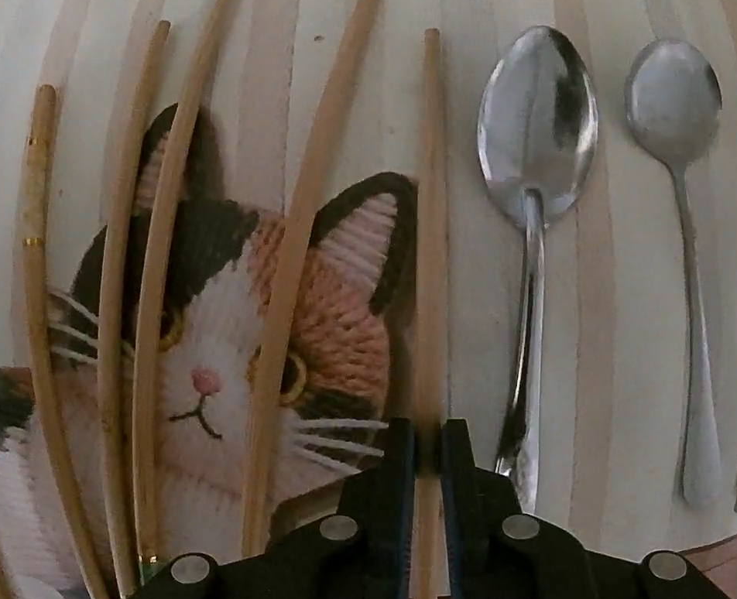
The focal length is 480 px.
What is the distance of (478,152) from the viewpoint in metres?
0.120

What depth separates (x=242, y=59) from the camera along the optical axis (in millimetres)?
119

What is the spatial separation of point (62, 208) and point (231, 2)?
0.078 meters

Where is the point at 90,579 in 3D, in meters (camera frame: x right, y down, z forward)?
(-0.096, 0.090, 0.119)

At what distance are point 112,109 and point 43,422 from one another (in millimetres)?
95

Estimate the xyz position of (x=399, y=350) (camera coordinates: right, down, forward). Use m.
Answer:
(0.008, 0.013, 0.121)

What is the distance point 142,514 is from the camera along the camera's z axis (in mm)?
119

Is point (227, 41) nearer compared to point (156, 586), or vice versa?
point (156, 586)

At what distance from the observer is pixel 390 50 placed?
12.0 cm

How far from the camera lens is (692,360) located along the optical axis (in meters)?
0.122

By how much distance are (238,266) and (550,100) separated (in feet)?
0.308

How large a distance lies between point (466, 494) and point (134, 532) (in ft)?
0.347

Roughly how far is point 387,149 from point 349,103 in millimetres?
17

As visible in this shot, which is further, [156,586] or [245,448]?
[245,448]

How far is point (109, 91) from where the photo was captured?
118 mm

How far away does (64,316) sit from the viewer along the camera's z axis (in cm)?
12.0

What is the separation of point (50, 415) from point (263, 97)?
112 mm

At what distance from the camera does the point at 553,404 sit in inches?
4.78

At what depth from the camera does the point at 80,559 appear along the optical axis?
119mm

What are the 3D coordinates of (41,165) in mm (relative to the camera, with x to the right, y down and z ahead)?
(-103, -41, 119)
